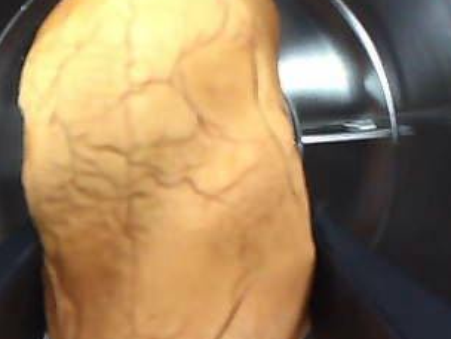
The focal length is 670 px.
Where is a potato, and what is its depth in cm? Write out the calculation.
Location: (163, 211)
Edge pixels: (28, 203), (302, 173)
Size in the image = sqrt((302 - 28)^2 + (203 - 173)^2) = 276 px
True size ≈ 4.4 cm
Depth = focal length * true size / size in the image = 670 * 4.4 / 276 = 10.7 cm
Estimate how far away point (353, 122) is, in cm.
18.0
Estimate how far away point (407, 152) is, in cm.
17.2
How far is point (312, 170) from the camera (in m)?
0.185
